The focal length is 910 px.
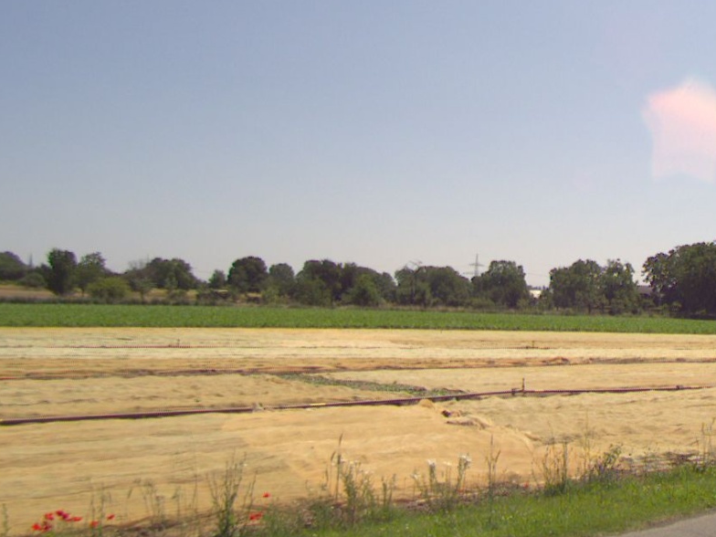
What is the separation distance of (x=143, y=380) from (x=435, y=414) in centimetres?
956

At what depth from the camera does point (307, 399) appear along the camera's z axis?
1965 cm

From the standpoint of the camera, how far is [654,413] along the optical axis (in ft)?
55.6

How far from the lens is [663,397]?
68.4 feet

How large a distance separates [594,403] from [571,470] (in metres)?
8.75

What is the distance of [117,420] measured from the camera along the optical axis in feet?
53.1

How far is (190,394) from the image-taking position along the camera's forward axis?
2079cm

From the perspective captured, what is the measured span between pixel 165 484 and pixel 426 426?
19.7 feet

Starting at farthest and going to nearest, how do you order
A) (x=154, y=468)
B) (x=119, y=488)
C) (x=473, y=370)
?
(x=473, y=370) → (x=154, y=468) → (x=119, y=488)

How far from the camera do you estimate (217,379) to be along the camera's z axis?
2510cm

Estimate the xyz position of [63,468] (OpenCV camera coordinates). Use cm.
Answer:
(-354, 238, 1190)

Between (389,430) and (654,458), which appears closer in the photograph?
(654,458)

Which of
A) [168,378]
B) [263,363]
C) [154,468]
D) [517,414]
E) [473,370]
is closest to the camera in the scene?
[154,468]

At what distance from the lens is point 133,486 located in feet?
34.3

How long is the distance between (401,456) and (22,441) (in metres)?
5.91

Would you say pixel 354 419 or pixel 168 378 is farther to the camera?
pixel 168 378

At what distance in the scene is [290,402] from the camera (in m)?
19.4

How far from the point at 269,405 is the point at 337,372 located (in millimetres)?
9351

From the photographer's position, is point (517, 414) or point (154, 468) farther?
point (517, 414)

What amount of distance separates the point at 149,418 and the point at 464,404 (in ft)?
20.5

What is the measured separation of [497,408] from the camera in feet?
60.2

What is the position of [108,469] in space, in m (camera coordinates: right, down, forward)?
(-2.94, 2.35, 11.55)

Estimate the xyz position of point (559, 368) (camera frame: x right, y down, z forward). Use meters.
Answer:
(7.00, 3.35, 30.74)
